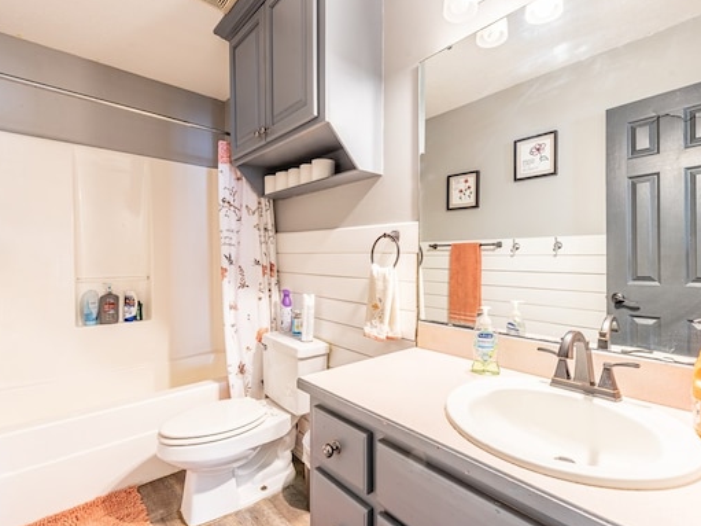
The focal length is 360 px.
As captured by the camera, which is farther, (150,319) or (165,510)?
(150,319)

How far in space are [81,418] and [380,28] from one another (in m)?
2.22

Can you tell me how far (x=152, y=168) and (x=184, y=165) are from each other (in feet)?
0.67

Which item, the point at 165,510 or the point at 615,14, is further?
the point at 165,510

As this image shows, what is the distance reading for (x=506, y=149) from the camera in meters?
1.21

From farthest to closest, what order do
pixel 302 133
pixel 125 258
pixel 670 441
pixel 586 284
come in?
1. pixel 125 258
2. pixel 302 133
3. pixel 586 284
4. pixel 670 441

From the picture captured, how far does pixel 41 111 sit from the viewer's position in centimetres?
220

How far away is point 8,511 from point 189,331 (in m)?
1.21

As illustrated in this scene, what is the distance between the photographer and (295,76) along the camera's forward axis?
1500mm

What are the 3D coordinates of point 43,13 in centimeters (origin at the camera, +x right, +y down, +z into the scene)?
(-153, -125, 193)

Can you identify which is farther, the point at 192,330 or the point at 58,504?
the point at 192,330

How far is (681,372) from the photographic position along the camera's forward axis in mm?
810

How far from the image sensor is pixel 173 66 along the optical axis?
2397 millimetres

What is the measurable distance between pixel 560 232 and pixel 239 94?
1.68 metres

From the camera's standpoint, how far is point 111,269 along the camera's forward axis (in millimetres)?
2424

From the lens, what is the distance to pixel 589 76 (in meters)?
1.01

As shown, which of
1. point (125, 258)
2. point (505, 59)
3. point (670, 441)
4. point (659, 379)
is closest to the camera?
point (670, 441)

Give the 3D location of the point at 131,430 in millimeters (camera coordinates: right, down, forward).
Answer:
(-1088, 837, 1909)

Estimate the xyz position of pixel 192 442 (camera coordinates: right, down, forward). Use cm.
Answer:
(-63, 72, 152)

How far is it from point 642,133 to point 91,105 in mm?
2828

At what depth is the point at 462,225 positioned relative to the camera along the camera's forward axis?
1336mm

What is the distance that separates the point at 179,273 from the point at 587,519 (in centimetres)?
264

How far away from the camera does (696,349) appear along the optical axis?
31.8 inches
